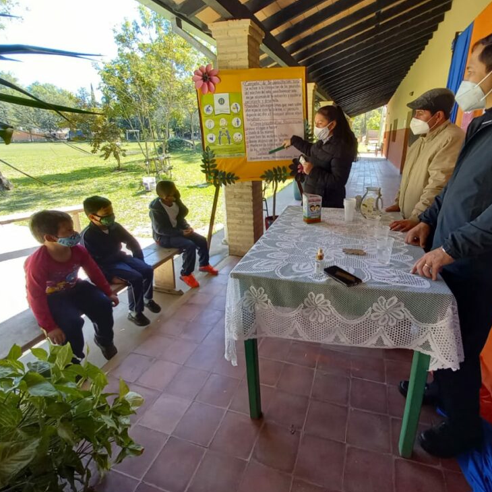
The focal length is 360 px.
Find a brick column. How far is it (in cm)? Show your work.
Location: (240, 195)
Edge pixels: (235, 19), (244, 253)
Size in pixels = √((244 − 235)² + (253 − 19)²) = 234 px
Real size ≈ 224.1 cm
Distance = focal length × real size ÷ size in pixels = 360 × 224.1 ÷ 234 = 344.8 cm
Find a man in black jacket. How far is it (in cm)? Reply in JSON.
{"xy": [488, 211], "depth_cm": 125.6}
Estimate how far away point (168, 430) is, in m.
1.733
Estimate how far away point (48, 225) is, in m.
1.897
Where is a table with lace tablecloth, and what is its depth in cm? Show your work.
Location: (337, 306)
Edge pixels: (235, 267), (460, 338)
Size in pixels = √((460 − 235)² + (338 − 267)²) = 236 px
Real size ≈ 91.8 cm
Distance = focal length × real size ÷ size in pixels = 360 × 91.8 ÷ 236 = 140.0 cm
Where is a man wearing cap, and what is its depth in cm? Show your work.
Location: (428, 156)
Edge pixels: (408, 230), (445, 89)
Size in pixels = √((445 − 408)² + (230 − 89)²) = 146 px
Real size ≈ 80.0 cm
Distance = focal length × real size ÷ size in pixels = 360 × 80.0 ÷ 146 = 197.3 cm
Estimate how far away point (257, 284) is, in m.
1.419
